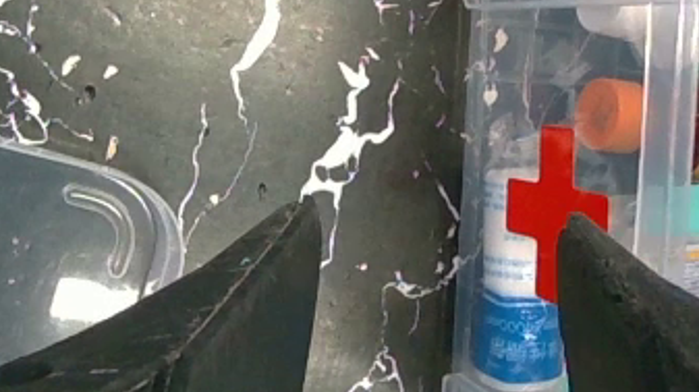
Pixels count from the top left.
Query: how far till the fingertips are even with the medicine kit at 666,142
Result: about 45 millimeters
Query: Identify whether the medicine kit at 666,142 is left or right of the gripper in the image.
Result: right
